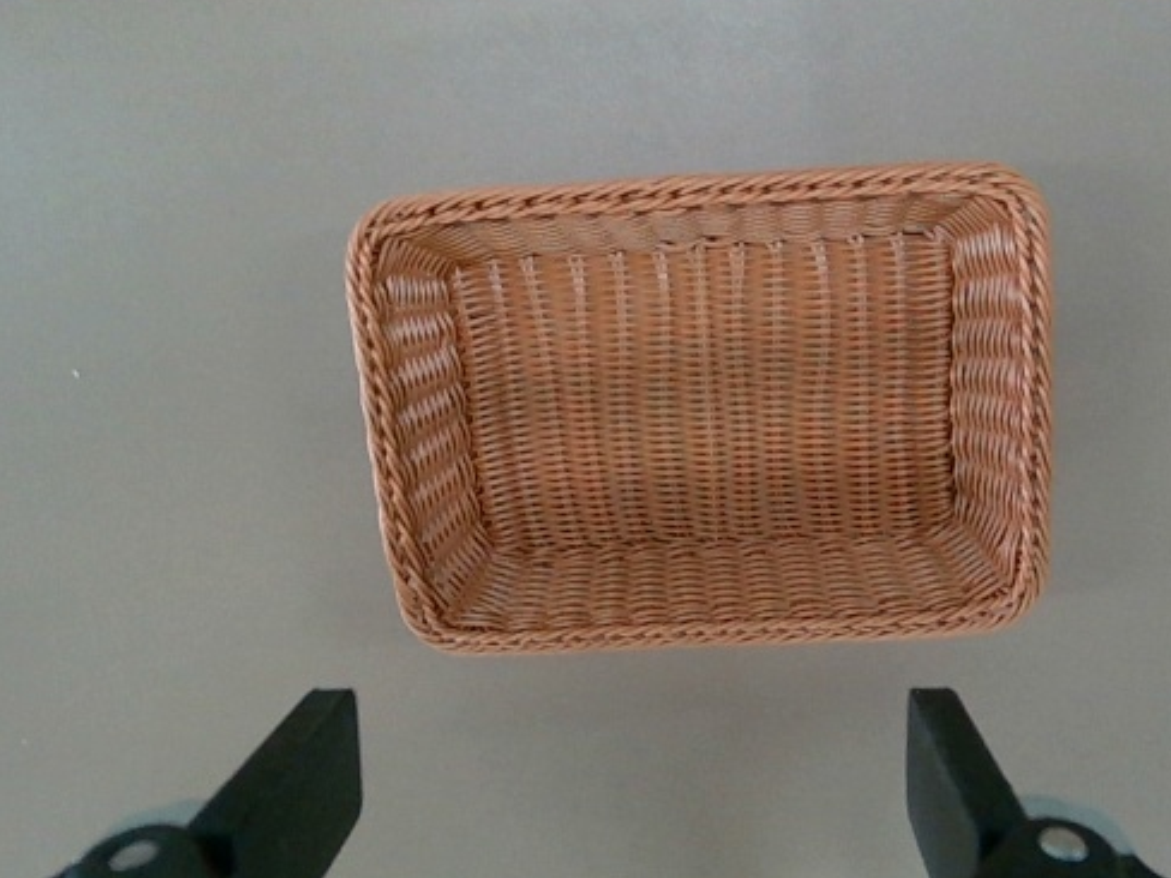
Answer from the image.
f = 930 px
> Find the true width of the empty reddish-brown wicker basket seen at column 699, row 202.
Probably around 23.7 cm.
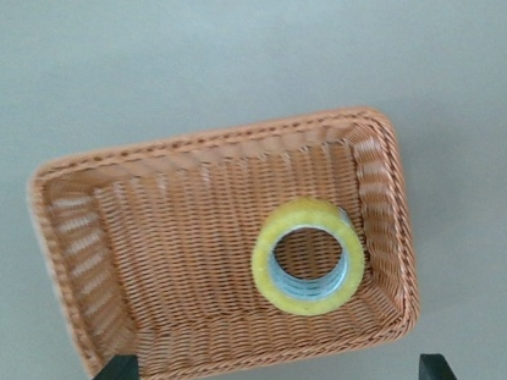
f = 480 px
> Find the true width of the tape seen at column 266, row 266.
Probably around 11.2 cm.
